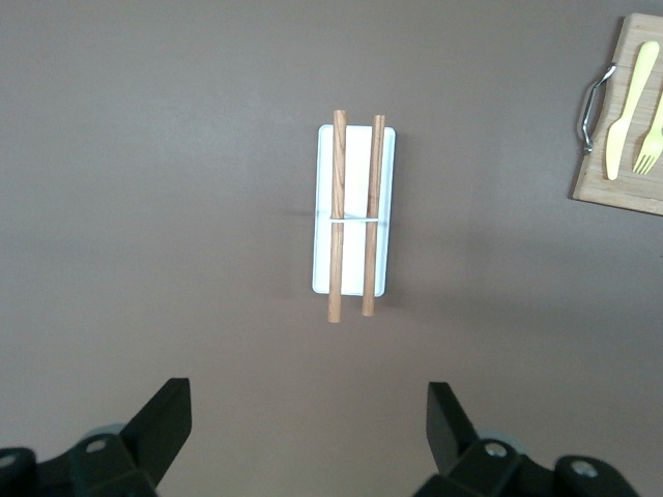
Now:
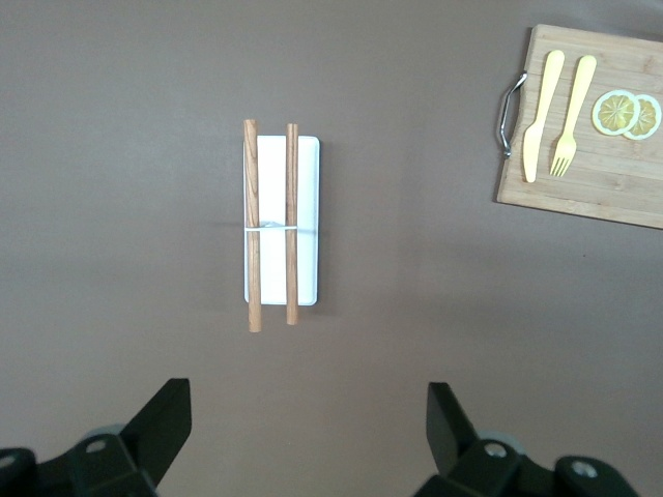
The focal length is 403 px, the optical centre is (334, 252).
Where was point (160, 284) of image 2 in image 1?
[228, 270]
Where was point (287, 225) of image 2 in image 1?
[368, 217]
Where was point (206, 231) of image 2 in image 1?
[276, 219]
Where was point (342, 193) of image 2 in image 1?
[415, 185]
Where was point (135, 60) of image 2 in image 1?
[212, 46]
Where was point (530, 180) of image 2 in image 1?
[612, 178]
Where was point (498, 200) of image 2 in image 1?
[575, 197]
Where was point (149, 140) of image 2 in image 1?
[224, 127]
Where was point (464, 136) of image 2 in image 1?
[543, 130]
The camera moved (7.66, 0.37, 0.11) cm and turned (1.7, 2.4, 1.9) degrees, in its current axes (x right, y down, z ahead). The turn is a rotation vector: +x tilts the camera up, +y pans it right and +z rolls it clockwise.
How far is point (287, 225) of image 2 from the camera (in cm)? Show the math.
Same point in image 1: (368, 217)
Lens distortion: small
Without the rotation = (368, 217) rotated by (-1.7, -2.4, -1.9) degrees = (350, 228)
Parallax in x = 350 - 287 = 63 px
Pixels from centre = 350 - 334 = 16 px
Depth = (focal length · move right - pixels from centre · move ahead) / parallax = (403 · 7.66 - 16 · 0.11) / 63 = (3086.98 - 1.76) / 63 = 3085.22 / 63 = 49.0 cm
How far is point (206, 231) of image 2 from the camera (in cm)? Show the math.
Same point in image 1: (276, 219)
Lens distortion: small
Without the rotation = (276, 219) rotated by (-1.7, -2.4, -1.9) degrees = (258, 233)
Parallax in x = 258 - 206 = 52 px
Pixels from centre = 258 - 334 = -76 px
Depth = (focal length · move right - pixels from centre · move ahead) / parallax = (403 · 7.66 - (-76) · 0.11) / 52 = (3086.98 - (-8.36)) / 52 = 3095.34 / 52 = 59.5 cm
